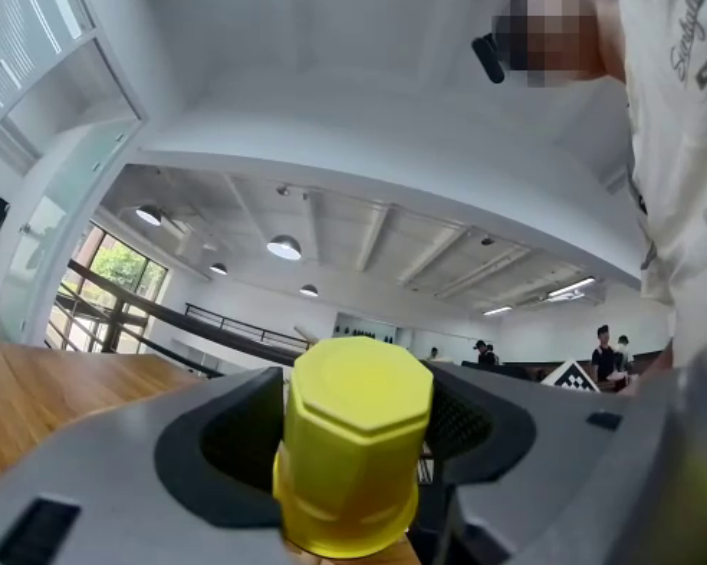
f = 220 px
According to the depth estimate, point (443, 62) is 149 centimetres from the camera.
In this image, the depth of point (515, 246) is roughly 389 centimetres.
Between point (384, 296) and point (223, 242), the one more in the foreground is point (223, 242).
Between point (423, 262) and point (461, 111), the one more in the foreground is point (461, 111).
